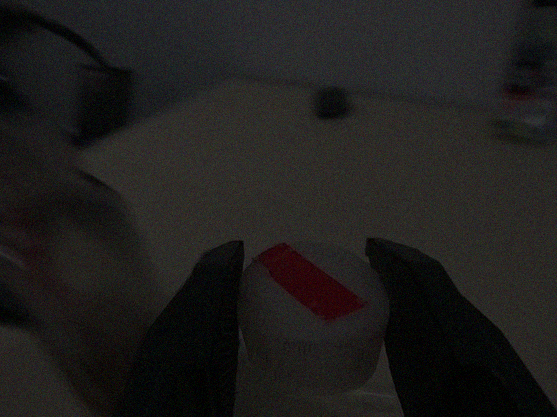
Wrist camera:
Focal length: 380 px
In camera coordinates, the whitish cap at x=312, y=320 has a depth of 8 cm.
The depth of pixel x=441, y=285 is 7 cm.
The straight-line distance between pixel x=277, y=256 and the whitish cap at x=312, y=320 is 2 cm.
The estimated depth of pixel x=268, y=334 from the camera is 8 cm.
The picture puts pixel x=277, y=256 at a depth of 9 cm.
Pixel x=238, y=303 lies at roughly 8 cm from the camera.
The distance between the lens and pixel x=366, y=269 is 9 cm.
